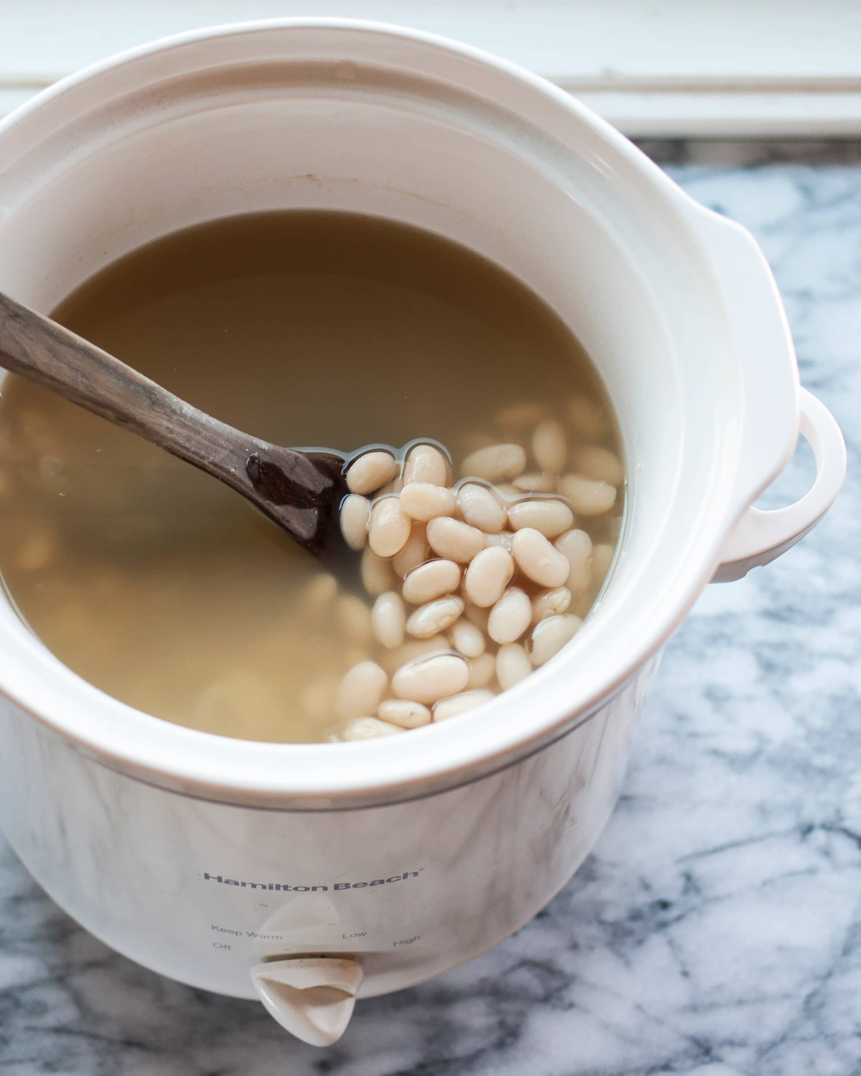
**Question:** Find the distance between the white bean at 431,678 and the camera. Round it. Say it as you would aloud.
**Answer:** Forty-eight centimetres

**Question:** Tell me how far into the scene point 209,382 sits, measured from the camera. Round it. Say it as you would aloud.
**Answer:** Fifty-three centimetres

**Question:** Camera distance of point 292,399? Round it. Say it as you would aloud.
**Answer:** Fifty-four centimetres

